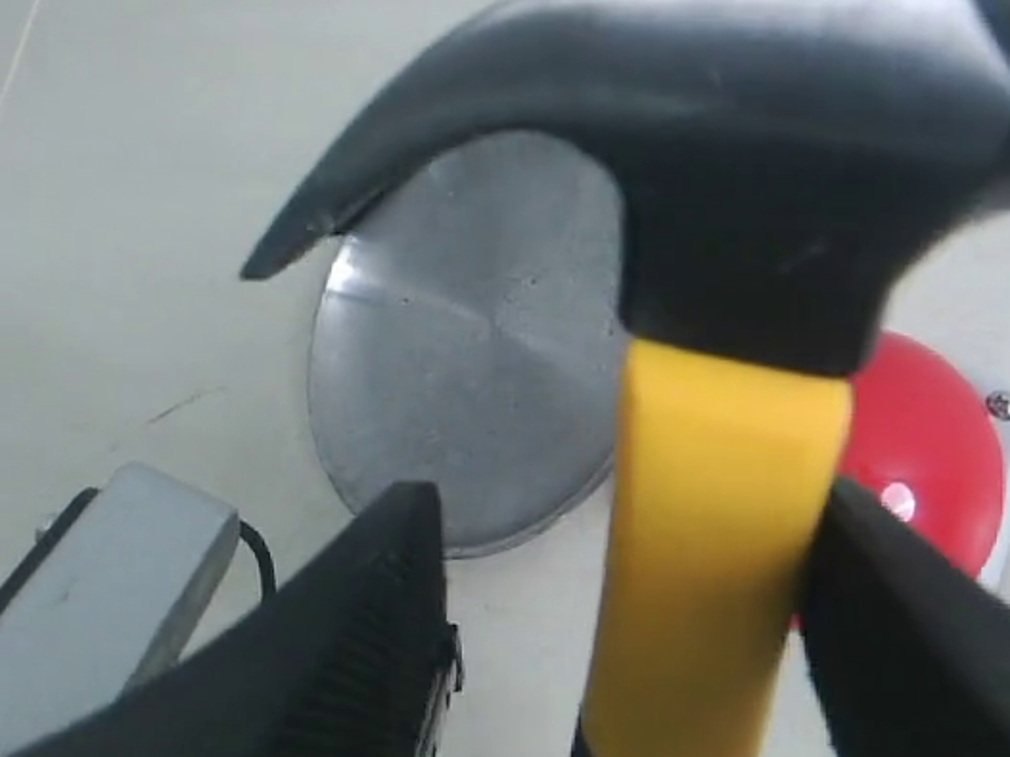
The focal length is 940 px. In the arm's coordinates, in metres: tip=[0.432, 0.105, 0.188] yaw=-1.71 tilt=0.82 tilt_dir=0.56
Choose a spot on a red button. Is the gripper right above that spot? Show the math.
Red button: at (930, 439)
Going straight down, the gripper lands at: (957, 541)
Gap right in the picture ≈ -0.004 m
Gap up in the picture ≈ 0.027 m
Picture right, in the arm's axes = (cos(yaw), sin(yaw)) = (cos(-1.71), sin(-1.71)) = (-0.139, -0.990)
Picture up, in the arm's axes = (-sin(yaw), cos(yaw)) = (0.990, -0.139)
Move = gap right · picture right + gap up · picture up = -0.004 · (-0.139, -0.990) + 0.027 · (0.990, -0.139) = (0.027, 0.000) m
Goal = tip + move = (0.432, 0.105) + (0.027, 0.000) = (0.459, 0.105) m
Length of the move = √(0.027² + 0.000²) = 0.027 m
Lined up (within 0.02 m)? 0.027 ≥ 0.02, so no
